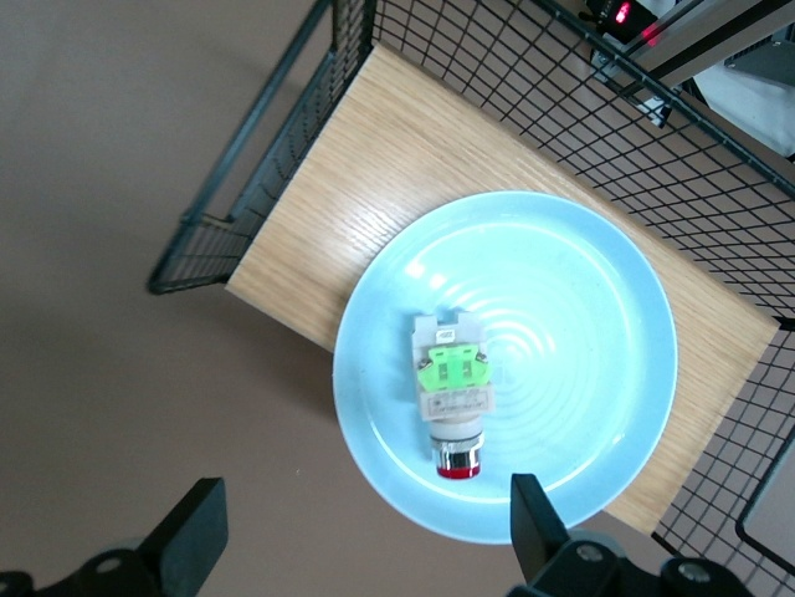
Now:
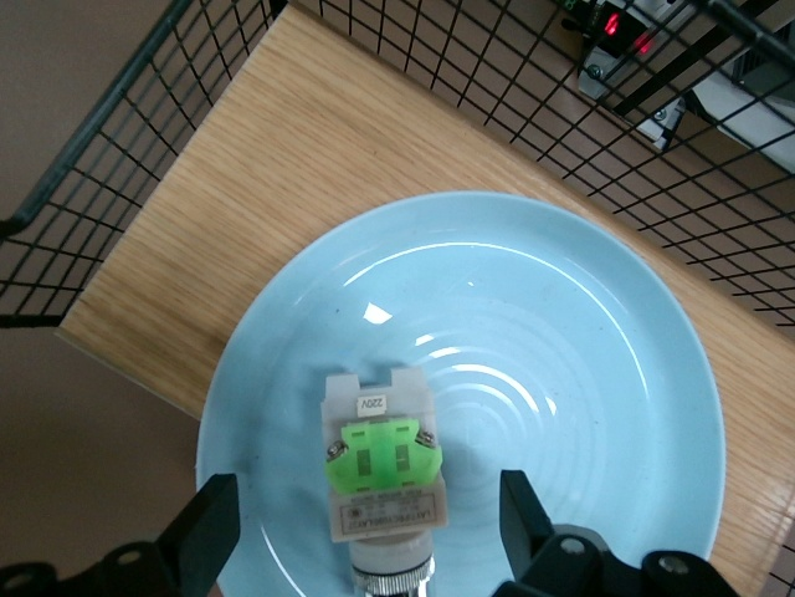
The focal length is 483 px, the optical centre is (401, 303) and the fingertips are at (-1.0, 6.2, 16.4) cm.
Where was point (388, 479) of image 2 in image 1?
[458, 382]
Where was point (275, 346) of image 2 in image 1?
[376, 297]
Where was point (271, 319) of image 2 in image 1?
[375, 279]
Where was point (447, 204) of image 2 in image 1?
[496, 199]
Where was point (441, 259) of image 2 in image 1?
[488, 235]
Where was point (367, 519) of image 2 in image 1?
[444, 406]
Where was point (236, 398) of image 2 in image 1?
[354, 332]
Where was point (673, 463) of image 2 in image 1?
[642, 377]
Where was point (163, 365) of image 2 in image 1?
[297, 309]
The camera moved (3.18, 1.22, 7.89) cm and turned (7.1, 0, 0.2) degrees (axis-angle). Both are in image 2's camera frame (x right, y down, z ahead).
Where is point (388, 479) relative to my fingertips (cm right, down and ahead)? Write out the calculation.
In image 1: (458, 382)
Lens distortion: small
With the camera's turn undone = (458, 382) rotated by (-7.1, 0, -0.2) degrees = (460, 445)
Parallax in x = 460 − 388 = 72 px
Pixels from centre = 460 − 401 = 59 px
Depth = (focal length × move right − pixels from centre × move ahead) / parallax = (483 × 3.18 − 59 × 7.89) / 72 = (1535.94 − 465.51) / 72 = 1070.43 / 72 = 14.9 cm
Right of the camera = (x − centre x) × depth / focal length = (388 − 401) × 14.9 / 483 = -0.4 cm
Down from the camera = (y − centre y) × depth / focal length = (479 − 303) × 14.9 / 483 = 5.4 cm
From the fingertips = (right, down, depth) − fingertips = (-0.4, 5.4, 14.9) − (-1.0, 6.2, 16.4) = (0.6, -0.8, -1.5) cm
If I closed now, would that point be between the fingertips? yes
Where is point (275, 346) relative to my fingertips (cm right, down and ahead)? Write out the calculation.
In image 1: (376, 297)
Lens distortion: small
With the camera's turn undone = (376, 297) rotated by (-7.1, 0, -0.2) degrees = (376, 357)
Parallax in x = 376 − 275 = 101 px
Pixels from centre = 376 − 401 = -25 px
Depth = (focal length × move right − pixels from centre × move ahead) / parallax = (483 × 3.18 − (-25) × 7.89) / 101 = (1535.94 − (-197.25)) / 101 = 1733.19 / 101 = 17.2 cm
Right of the camera = (x − centre x) × depth / focal length = (275 − 401) × 17.2 / 483 = -4.5 cm
Down from the camera = (y − centre y) × depth / focal length = (346 − 303) × 17.2 / 483 = 1.5 cm
From the fingertips = (right, down, depth) − fingertips = (-4.5, 1.5, 17.2) − (-1.0, 6.2, 16.4) = (-3.5, -4.7, 0.8) cm
If I closed now, would that point be between the fingertips? no
